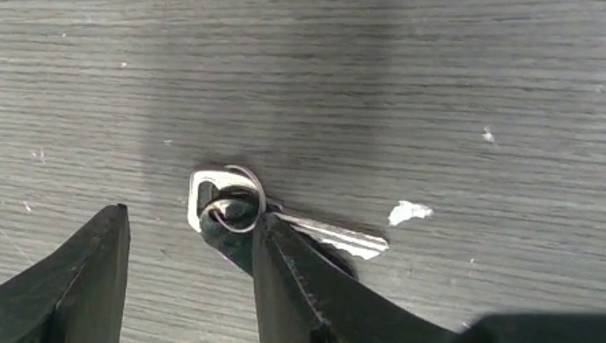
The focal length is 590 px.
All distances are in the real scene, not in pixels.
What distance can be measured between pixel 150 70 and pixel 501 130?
8.2 cm

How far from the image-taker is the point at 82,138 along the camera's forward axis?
15.9 cm

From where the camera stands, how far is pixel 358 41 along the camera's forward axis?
13.0 cm

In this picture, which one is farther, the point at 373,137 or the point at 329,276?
the point at 373,137

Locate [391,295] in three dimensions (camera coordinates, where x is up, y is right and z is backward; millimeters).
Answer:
(-33, 22, -164)

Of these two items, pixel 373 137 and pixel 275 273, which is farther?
pixel 373 137

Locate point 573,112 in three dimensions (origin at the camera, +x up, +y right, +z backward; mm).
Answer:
(12, 54, -129)

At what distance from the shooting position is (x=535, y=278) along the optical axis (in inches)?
5.95

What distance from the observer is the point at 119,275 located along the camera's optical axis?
0.431 ft

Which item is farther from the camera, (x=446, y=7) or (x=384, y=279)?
(x=384, y=279)

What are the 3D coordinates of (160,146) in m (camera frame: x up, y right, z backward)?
(0.007, -0.038, -0.155)

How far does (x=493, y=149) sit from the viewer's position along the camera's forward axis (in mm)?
137

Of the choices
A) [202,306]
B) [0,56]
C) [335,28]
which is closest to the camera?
[335,28]

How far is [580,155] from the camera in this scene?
5.27 inches

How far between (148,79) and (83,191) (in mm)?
47

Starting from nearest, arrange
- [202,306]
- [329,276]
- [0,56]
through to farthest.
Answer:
1. [329,276]
2. [0,56]
3. [202,306]

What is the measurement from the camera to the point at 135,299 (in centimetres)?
18.9

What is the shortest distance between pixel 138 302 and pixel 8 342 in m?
0.13

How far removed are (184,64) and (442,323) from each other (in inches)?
3.76

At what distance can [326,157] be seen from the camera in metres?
0.15

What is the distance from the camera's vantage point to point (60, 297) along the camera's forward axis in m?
0.09

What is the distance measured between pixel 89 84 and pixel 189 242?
54 mm

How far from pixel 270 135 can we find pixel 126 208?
0.04 metres
